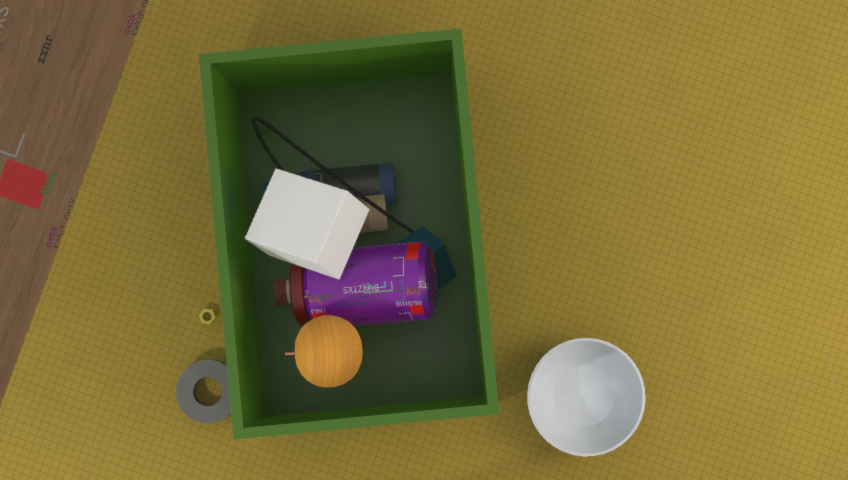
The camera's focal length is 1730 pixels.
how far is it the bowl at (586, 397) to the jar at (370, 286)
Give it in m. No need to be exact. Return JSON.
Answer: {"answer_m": 0.3}
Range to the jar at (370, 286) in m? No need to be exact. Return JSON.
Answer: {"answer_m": 1.7}
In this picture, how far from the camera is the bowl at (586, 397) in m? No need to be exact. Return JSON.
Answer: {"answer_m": 1.9}
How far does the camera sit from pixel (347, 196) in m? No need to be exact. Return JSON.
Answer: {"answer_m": 1.7}
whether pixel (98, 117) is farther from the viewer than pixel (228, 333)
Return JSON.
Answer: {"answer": true}
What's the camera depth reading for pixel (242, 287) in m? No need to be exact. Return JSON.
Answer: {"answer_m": 1.8}
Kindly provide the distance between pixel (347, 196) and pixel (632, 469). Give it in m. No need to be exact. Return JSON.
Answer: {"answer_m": 0.5}
